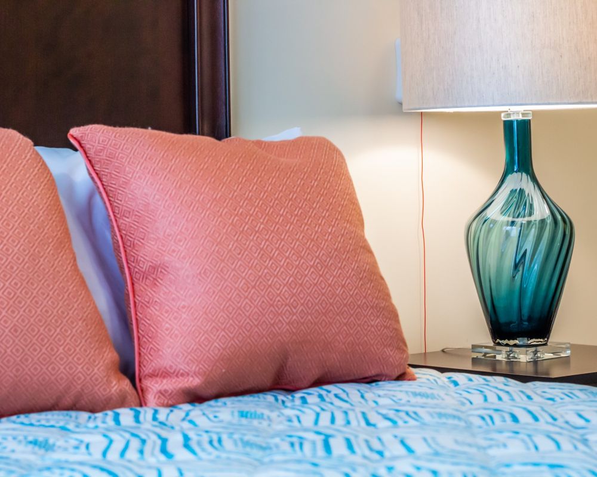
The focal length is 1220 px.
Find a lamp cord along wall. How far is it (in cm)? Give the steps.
Position in the image: (424, 242)
Edge pixels: (422, 114), (425, 352)
Apparent span = sqrt((425 - 422)^2 + (352 - 114)^2) = 238 px
True span: about 46.9 cm
Depth = focal length * true span / apparent span = 1220 * 46.9 / 238 = 240.4 cm
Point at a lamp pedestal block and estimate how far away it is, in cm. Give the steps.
Position in the image: (520, 352)
Edge pixels: (471, 352), (569, 351)
Apparent span = sqrt((569 - 471)^2 + (352 - 351)^2) = 98 px
True span: about 17.7 cm
Depth = focal length * true span / apparent span = 1220 * 17.7 / 98 = 220.3 cm
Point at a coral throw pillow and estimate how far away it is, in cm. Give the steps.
Position in the image: (243, 264)
Edge pixels: (76, 128), (391, 378)
Apparent span = sqrt((391 - 76)^2 + (378 - 128)^2) = 402 px
True span: about 55.6 cm
Depth = focal length * true span / apparent span = 1220 * 55.6 / 402 = 168.7 cm
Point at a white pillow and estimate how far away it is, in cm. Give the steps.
Position in the image: (99, 242)
Edge pixels: (78, 152), (125, 374)
Apparent span = sqrt((125 - 78)^2 + (374 - 152)^2) = 227 px
True span: about 32.9 cm
Depth = focal length * true span / apparent span = 1220 * 32.9 / 227 = 176.8 cm
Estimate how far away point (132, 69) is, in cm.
204.3
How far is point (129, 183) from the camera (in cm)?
169.3
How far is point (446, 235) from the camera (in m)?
2.425
